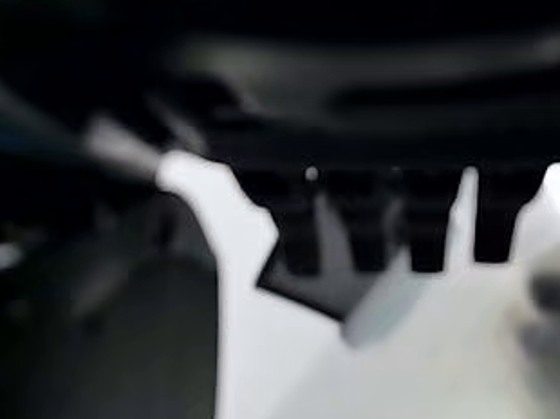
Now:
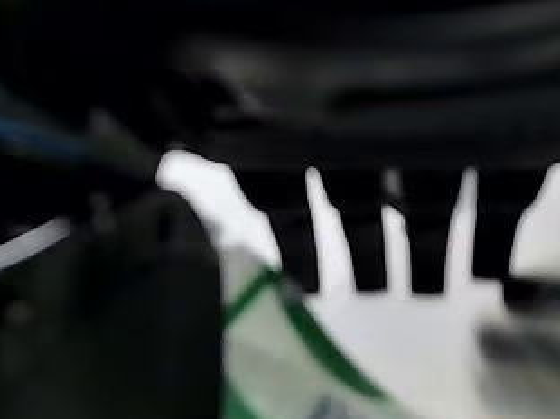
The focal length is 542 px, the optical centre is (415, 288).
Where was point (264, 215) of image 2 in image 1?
on the gripper
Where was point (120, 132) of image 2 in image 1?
on the gripper
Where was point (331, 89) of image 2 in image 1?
on the gripper
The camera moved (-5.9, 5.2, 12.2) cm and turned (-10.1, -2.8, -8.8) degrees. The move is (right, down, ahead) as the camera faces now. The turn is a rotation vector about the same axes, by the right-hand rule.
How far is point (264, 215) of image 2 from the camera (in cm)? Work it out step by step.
In image 1: it moves with the camera, so can't triangulate
Estimated depth ≈ 13.2 cm
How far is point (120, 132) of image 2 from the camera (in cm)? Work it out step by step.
In image 1: it moves with the camera, so can't triangulate
Estimated depth ≈ 6.1 cm
